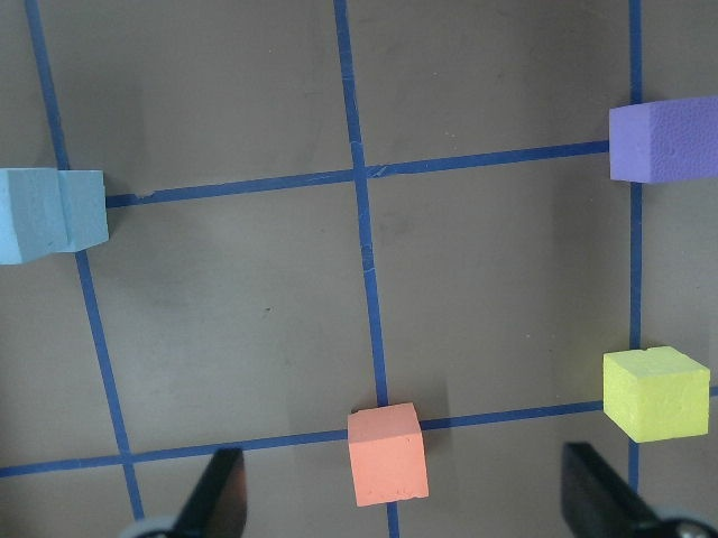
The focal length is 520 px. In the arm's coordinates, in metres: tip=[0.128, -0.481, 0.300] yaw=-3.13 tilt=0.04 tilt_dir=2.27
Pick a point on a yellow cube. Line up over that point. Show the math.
Yellow cube: at (656, 397)
Where the gripper would land: (366, 285)
Error right in the image ≈ 0.235 m
Error up in the image ≈ -0.090 m
Image right, in the arm's axes = (cos(yaw), sin(yaw)) = (cos(-3.13), sin(-3.13)) = (-1.000, -0.012)
Image up, in the arm's axes = (-sin(yaw), cos(yaw)) = (0.012, -1.000)
Move = error right · image right + error up · image up = 0.235 · (-1.000, -0.012) + (-0.090) · (0.012, -1.000) = (-0.236, 0.087) m
New position = tip + move = (0.128, -0.481) + (-0.236, 0.087) = (-0.108, -0.394) m
Length of the move = √((-0.236)² + 0.087²) = 0.252 m
Lined up already (within 0.02 m)? 0.252 ≥ 0.02, so no
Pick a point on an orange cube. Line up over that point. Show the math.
Orange cube: at (385, 434)
Where the gripper would land: (366, 285)
Error right in the image ≈ 0.012 m
Error up in the image ≈ -0.119 m
Image right, in the arm's axes = (cos(yaw), sin(yaw)) = (cos(-3.13), sin(-3.13)) = (-1.000, -0.012)
Image up, in the arm's axes = (-sin(yaw), cos(yaw)) = (0.012, -1.000)
Move = error right · image right + error up · image up = 0.012 · (-1.000, -0.012) + (-0.119) · (0.012, -1.000) = (-0.013, 0.119) m
New position = tip + move = (0.128, -0.481) + (-0.013, 0.119) = (0.115, -0.362) m
Length of the move = √((-0.013)² + 0.119²) = 0.120 m
Lined up already (within 0.02 m)? 0.120 ≥ 0.02, so no
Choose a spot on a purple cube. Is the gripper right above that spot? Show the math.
Purple cube: at (664, 140)
Where the gripper would land: (366, 285)
Error right in the image ≈ 0.219 m
Error up in the image ≈ 0.115 m
Image right, in the arm's axes = (cos(yaw), sin(yaw)) = (cos(-3.13), sin(-3.13)) = (-1.000, -0.012)
Image up, in the arm's axes = (-sin(yaw), cos(yaw)) = (0.012, -1.000)
Move = error right · image right + error up · image up = 0.219 · (-1.000, -0.012) + 0.115 · (0.012, -1.000) = (-0.218, -0.118) m
New position = tip + move = (0.128, -0.481) + (-0.218, -0.118) = (-0.090, -0.599) m
Length of the move = √((-0.218)² + (-0.118)²) = 0.248 m
Lined up (within 0.02 m)? 0.248 ≥ 0.02, so no
